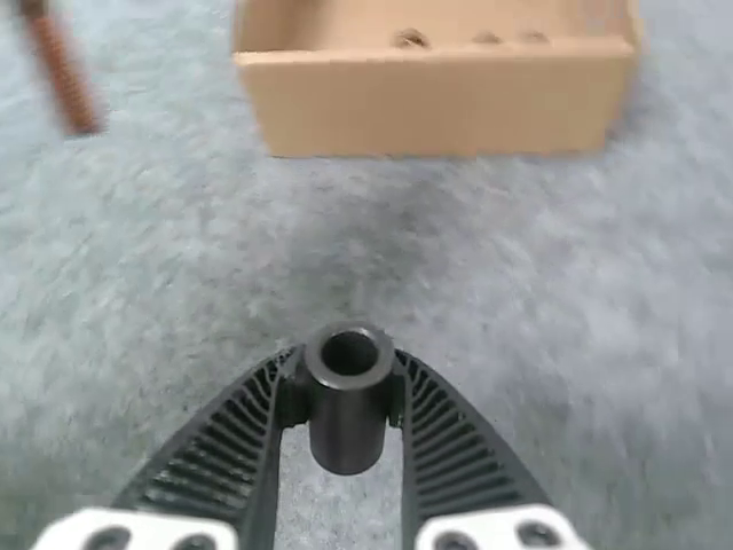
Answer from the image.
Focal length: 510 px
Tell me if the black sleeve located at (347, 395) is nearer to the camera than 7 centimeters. Nope
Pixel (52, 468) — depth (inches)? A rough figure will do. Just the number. 9
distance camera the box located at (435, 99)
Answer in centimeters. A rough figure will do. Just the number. 26
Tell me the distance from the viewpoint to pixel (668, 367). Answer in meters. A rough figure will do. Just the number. 0.23
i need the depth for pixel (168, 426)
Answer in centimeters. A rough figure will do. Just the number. 23
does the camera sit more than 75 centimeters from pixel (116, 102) Nope
